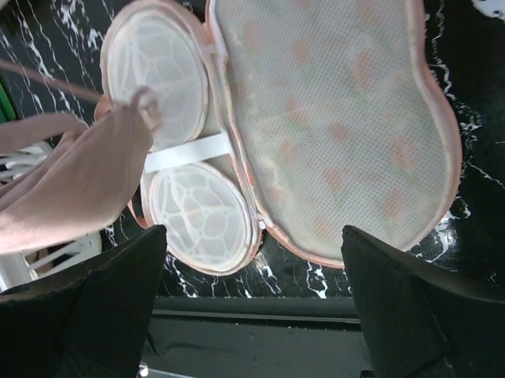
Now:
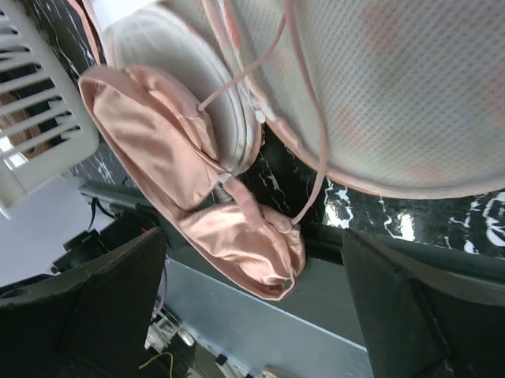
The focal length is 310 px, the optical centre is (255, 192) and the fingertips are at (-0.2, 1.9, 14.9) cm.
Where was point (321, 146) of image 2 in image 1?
[303, 241]
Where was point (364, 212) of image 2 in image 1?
[334, 282]
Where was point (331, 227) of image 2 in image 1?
[313, 299]
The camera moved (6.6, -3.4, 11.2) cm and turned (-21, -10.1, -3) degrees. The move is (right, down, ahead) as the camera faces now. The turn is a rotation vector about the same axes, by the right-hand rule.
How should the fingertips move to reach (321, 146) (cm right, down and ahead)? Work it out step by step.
Match in image 1: (303, 241)
Lens distortion: small
Corrected for the turn = (303, 241) rotated by (21, 10.1, 3) degrees = (363, 130)
Shift in x = 363 - 321 = 42 px
Pixels from centre = 363 - 255 = 108 px
Depth = (focal length * move right - pixels from centre * move ahead) / shift = (310 * 6.6 - 108 * 11.2) / 42 = (2046 - 1209.6) / 42 = 836.4 / 42 = 19.9 cm
Right of the camera = (x - centre x) * depth / focal length = (321 - 255) * 19.9 / 310 = 4.2 cm
Down from the camera = (y - centre y) * depth / focal length = (146 - 192) * 19.9 / 310 = -3.0 cm
From the fingertips = (right, down, depth) - fingertips = (4.2, -3.0, 19.9) - (-0.2, 1.9, 14.9) = (4.4, -4.9, 5.0) cm
Would closing now pinch that exact spot? no
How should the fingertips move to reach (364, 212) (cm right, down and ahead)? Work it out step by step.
Match in image 1: (334, 282)
Lens distortion: small
Corrected for the turn = (334, 282) rotated by (21, 10.1, 3) degrees = (389, 173)
Shift in y = 173 - 212 = -39 px
Pixels from centre = 173 - 192 = -19 px
Depth = (focal length * move down - pixels from centre * move ahead) / shift = (310 * (-3.4) - (-19) * 11.2) / (-39) = (-1054 - (-212.8)) / (-39) = -841.2 / (-39) = 21.6 cm
Right of the camera = (x - centre x) * depth / focal length = (364 - 255) * 21.6 / 310 = 7.6 cm
Down from the camera = (y - centre y) * depth / focal length = (212 - 192) * 21.6 / 310 = 1.4 cm
From the fingertips = (right, down, depth) - fingertips = (7.6, 1.4, 21.6) - (-0.2, 1.9, 14.9) = (7.8, -0.5, 6.7) cm
Would closing now pinch that exact spot? no
